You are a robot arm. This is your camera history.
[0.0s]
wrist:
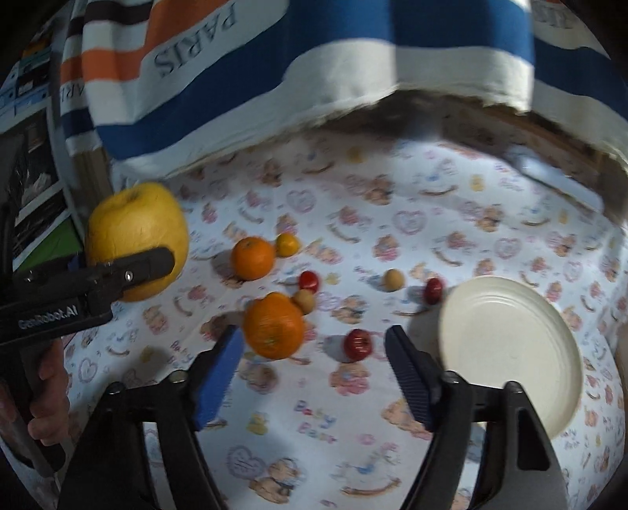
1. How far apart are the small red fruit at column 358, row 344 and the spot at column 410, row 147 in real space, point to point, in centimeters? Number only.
19
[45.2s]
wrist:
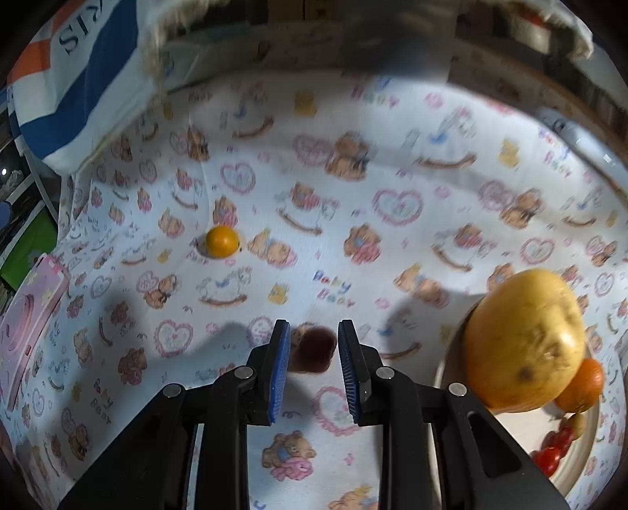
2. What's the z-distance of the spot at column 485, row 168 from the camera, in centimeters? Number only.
11
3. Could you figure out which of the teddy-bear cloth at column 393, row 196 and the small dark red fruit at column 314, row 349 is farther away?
teddy-bear cloth
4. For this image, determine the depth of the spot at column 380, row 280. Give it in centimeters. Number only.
19
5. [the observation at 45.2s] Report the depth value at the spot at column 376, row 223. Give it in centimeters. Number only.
18
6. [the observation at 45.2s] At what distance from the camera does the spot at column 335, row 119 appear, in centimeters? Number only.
13
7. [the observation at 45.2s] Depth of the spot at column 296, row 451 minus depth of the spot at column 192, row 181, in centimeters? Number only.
-10
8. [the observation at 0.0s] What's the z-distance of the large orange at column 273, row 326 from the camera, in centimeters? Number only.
17
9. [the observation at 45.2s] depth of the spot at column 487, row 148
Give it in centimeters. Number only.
11
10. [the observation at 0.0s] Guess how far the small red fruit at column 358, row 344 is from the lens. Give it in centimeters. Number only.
18
